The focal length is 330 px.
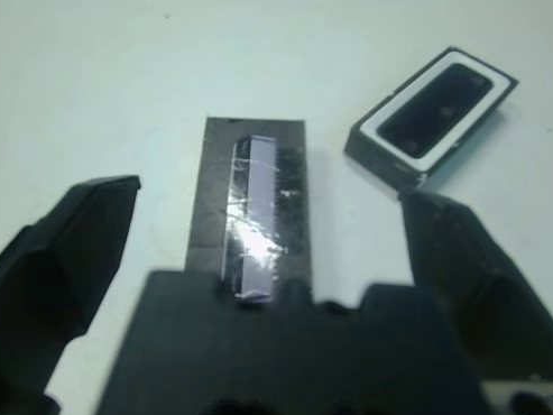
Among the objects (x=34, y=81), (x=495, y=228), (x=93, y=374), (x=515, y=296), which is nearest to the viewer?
(x=515, y=296)

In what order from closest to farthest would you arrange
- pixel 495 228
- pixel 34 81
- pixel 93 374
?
pixel 93 374, pixel 495 228, pixel 34 81

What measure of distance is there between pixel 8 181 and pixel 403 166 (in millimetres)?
228

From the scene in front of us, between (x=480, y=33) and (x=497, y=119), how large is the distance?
3.95 inches

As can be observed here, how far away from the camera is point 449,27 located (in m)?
0.280

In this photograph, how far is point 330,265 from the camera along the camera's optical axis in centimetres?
17.3

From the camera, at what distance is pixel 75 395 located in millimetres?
140

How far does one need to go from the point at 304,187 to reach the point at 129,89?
156 millimetres

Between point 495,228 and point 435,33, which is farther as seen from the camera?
point 435,33

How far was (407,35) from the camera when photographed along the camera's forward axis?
0.274 metres

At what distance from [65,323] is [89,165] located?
5.90 inches

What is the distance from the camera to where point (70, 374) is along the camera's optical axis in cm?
14.4

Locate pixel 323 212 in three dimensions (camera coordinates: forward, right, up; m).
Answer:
(0.188, 0.027, -0.003)

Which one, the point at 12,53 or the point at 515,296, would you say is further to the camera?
the point at 12,53

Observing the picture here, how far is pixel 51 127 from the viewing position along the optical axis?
0.704ft

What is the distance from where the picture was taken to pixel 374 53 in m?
0.262

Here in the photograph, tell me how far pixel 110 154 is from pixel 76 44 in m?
0.121

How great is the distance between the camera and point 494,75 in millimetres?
216

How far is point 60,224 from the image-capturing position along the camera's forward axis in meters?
0.075

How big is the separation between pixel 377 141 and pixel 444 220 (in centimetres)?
10.7

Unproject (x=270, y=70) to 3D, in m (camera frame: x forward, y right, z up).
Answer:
(0.250, -0.004, 0.103)

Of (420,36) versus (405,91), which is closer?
(405,91)

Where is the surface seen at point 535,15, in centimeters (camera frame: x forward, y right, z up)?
(29.3, 22.9, 17.0)
